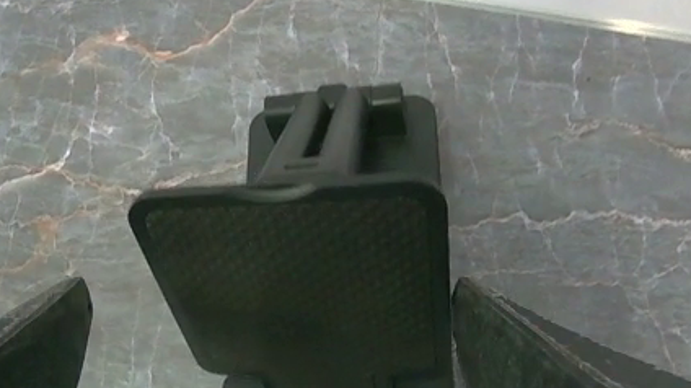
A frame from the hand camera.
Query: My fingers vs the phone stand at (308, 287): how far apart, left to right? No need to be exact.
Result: 1 cm right.
